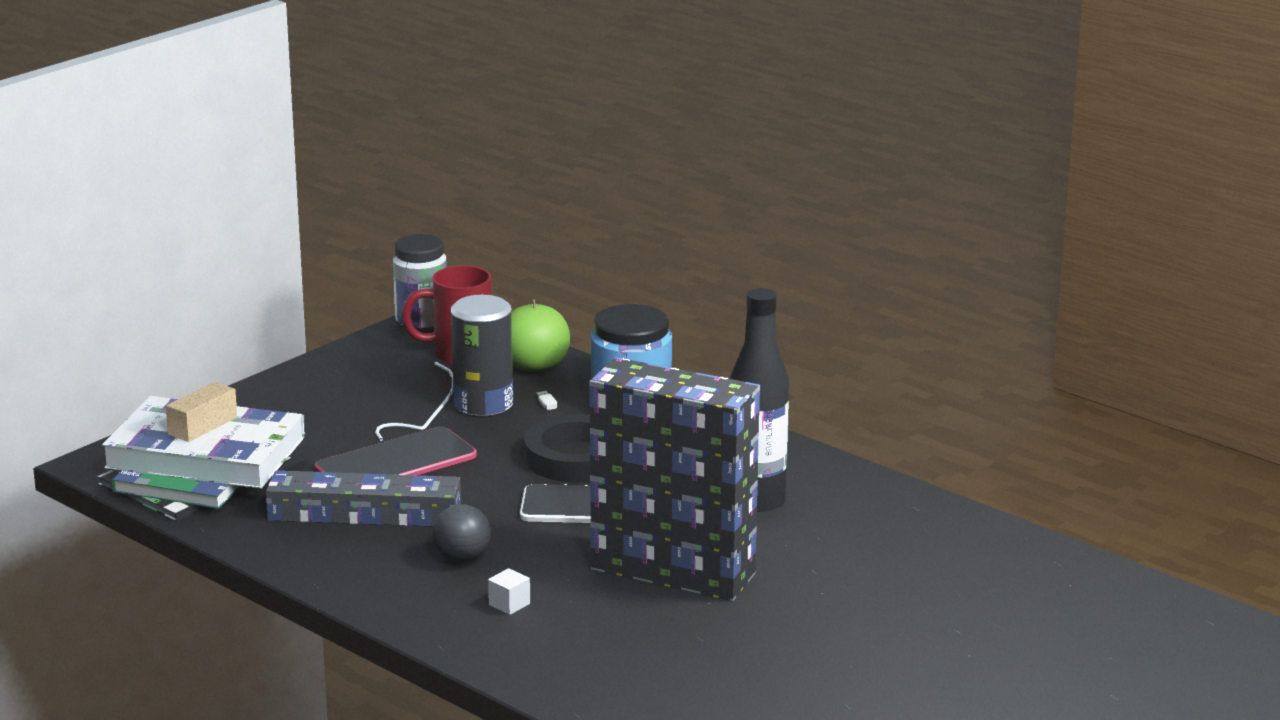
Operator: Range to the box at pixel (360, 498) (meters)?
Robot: 2.61 m
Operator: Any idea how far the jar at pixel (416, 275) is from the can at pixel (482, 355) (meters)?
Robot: 0.25 m
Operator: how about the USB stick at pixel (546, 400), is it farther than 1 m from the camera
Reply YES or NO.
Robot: YES
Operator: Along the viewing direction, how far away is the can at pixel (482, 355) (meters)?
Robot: 2.81 m
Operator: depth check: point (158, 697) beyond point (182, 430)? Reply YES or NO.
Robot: YES
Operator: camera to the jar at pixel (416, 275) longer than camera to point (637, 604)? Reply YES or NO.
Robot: YES
